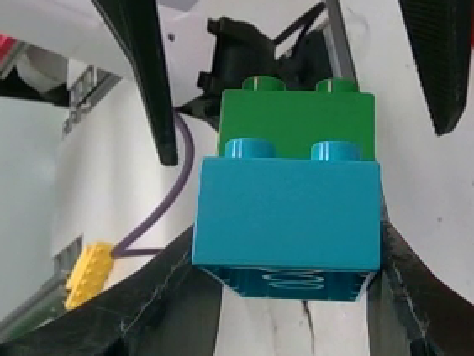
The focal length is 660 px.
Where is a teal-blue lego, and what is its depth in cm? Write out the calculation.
Position in the image: (289, 227)
Edges: (197, 215), (380, 222)
Apparent size = sqrt((380 - 197)^2 + (222 - 215)^2) = 183 px
Actual size ≈ 3.1 cm
Distance from the camera = focal length * actual size / apparent size = 660 * 3.1 / 183 = 11.2 cm
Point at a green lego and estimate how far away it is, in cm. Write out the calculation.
Position in the image: (293, 118)
Edges: (221, 116), (374, 120)
Apparent size = sqrt((374 - 221)^2 + (120 - 116)^2) = 153 px
Actual size ≈ 3.1 cm
Distance from the camera = focal length * actual size / apparent size = 660 * 3.1 / 153 = 13.4 cm
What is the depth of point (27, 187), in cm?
246.2
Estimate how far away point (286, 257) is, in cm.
11.0
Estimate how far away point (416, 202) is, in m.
0.520
